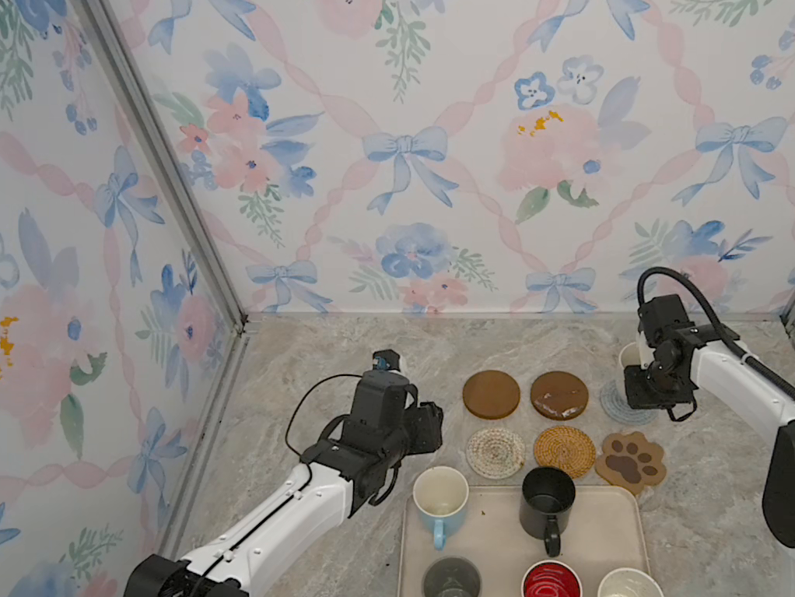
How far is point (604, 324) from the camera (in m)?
1.22
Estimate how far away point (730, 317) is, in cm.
125.5
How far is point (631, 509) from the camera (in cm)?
94.9
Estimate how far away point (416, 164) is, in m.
1.01
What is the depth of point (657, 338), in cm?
82.6
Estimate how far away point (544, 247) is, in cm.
113.9
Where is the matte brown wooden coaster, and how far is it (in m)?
(490, 393), 1.103 m
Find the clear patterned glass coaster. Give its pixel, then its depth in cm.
(495, 452), 101.4 cm
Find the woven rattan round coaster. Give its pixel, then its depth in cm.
(569, 449), 102.7 cm
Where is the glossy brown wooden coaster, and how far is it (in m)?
(558, 395), 1.096 m
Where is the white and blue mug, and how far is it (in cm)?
(441, 493), 87.9 cm
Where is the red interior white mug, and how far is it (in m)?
(552, 590), 0.853 m
